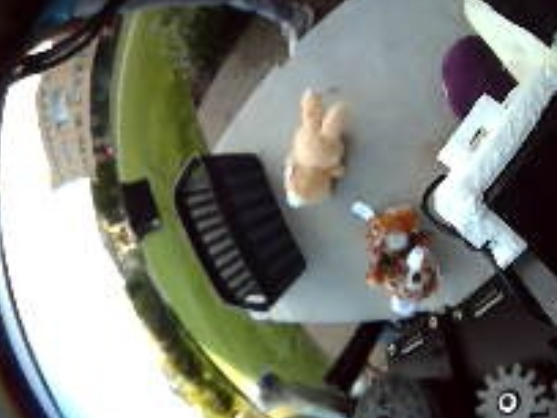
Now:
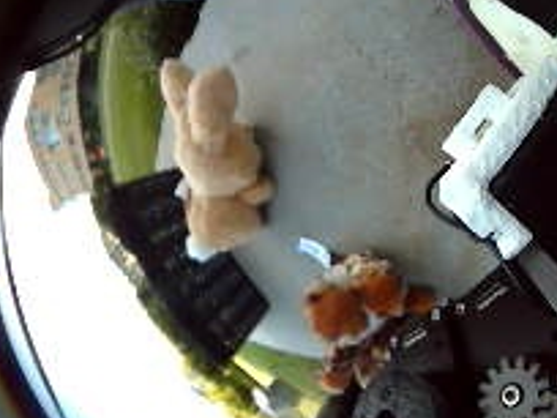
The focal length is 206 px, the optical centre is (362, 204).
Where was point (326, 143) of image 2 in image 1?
[382, 148]
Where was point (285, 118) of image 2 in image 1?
[360, 133]
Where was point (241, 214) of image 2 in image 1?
[323, 184]
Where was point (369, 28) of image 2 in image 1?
[411, 97]
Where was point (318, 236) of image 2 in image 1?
[367, 201]
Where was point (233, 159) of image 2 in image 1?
[335, 148]
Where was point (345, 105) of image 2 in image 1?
[395, 131]
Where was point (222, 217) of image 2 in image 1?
[313, 183]
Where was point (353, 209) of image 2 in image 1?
[392, 183]
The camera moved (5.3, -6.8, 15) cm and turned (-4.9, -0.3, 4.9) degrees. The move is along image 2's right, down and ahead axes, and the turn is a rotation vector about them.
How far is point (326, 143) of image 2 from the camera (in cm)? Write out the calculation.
In image 1: (382, 148)
Lens distortion: small
Without the rotation = (382, 148) rotated by (4.9, 0.3, -4.9) degrees = (378, 127)
Shift in x = 378 - 326 = 52 px
Pixels from centre = 378 - 362 = 16 px
Depth = (focal length × move right - pixels from centre × move ahead) / shift = (206 × 5.3 - 16 × 15) / 52 = (1091.8 - 240) / 52 = 851.8 / 52 = 16.4 cm
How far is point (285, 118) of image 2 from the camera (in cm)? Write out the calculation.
In image 1: (360, 133)
Lens distortion: too large to triangulate
Estimated depth ≈ 16.2 cm
